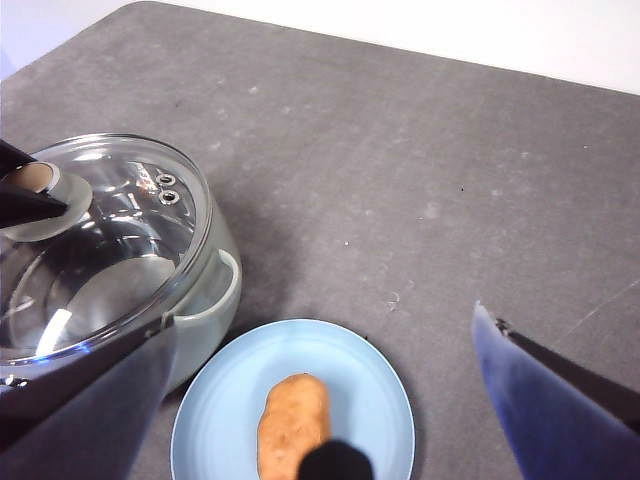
Input: If you guide a person facing the camera toward the lid by clock directions, with 12 straight ahead, is it closer to 3 o'clock or 9 o'clock?
A: 9 o'clock
B: 3 o'clock
Output: B
Input: To get the lid out of the picture by the shortest sideways route, do I slide it right or left?
A: right
B: left
Output: B
Input: Rotating the image by a half turn, which half holds the plate at (x=214, y=447), left or right?
A: right
B: left
Output: A
Input: Suppose a haze effect is added that grows stronger toward the bottom of the picture; which of the lid or the orange-brown potato looks hazier?
A: the lid
B: the orange-brown potato
Output: B
